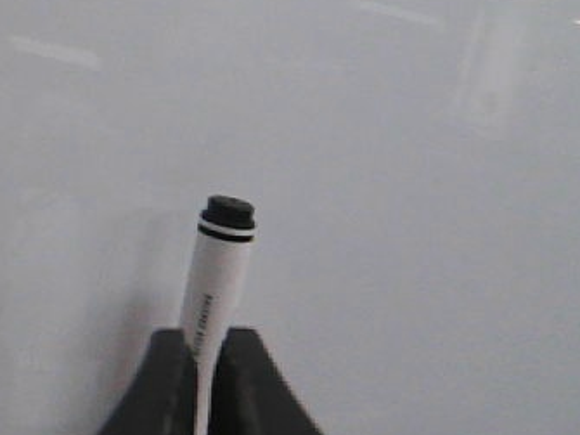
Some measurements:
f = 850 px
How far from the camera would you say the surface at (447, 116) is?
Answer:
29.0 cm
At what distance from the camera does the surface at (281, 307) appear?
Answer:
27.2 cm
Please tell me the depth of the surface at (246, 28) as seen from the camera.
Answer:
23.1 cm
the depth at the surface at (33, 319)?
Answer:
22.0 cm
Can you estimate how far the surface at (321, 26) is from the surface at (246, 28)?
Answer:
2.6 cm
